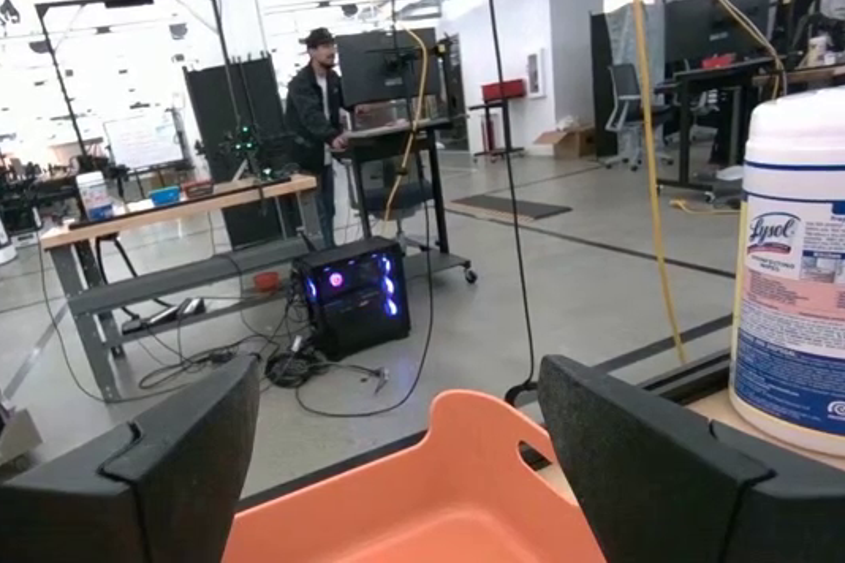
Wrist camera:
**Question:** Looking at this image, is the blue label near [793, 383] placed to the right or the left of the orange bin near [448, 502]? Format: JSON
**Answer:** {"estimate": "right"}

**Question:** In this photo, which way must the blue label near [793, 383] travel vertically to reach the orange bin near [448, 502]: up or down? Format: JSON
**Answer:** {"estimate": "down"}

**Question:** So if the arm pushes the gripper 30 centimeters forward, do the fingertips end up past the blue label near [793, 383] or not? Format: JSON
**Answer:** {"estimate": true}

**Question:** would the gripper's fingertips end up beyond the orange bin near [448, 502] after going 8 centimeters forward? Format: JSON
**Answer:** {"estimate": false}

